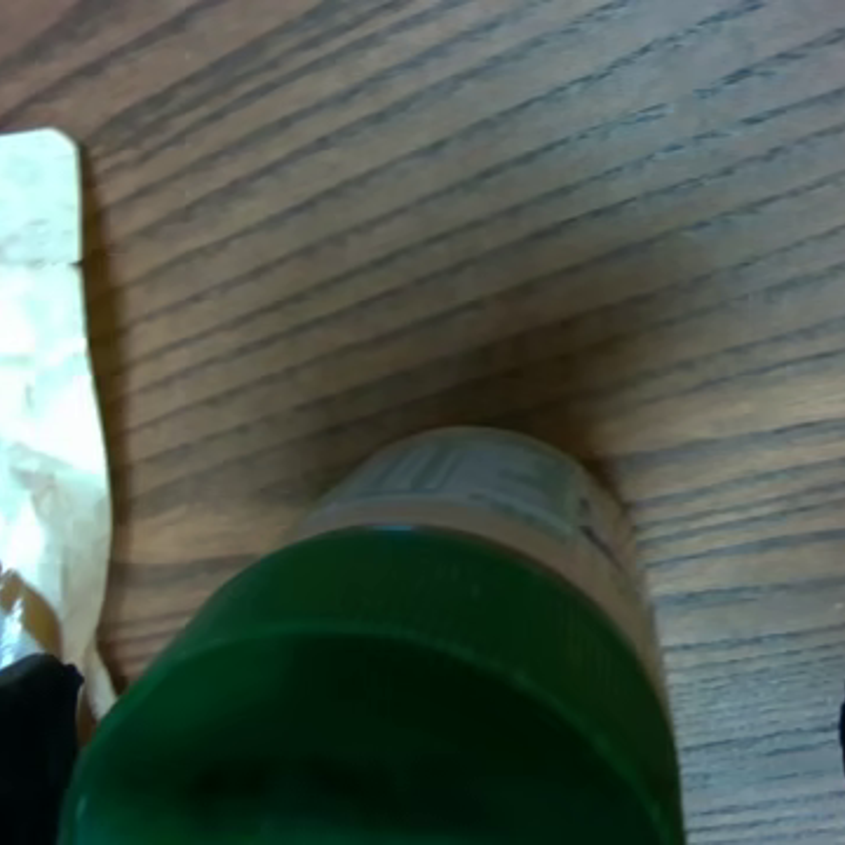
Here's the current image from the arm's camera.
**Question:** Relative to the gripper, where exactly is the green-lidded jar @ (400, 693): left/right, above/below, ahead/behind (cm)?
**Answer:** left 0.7 centimetres, up 2.0 centimetres and back 2.0 centimetres

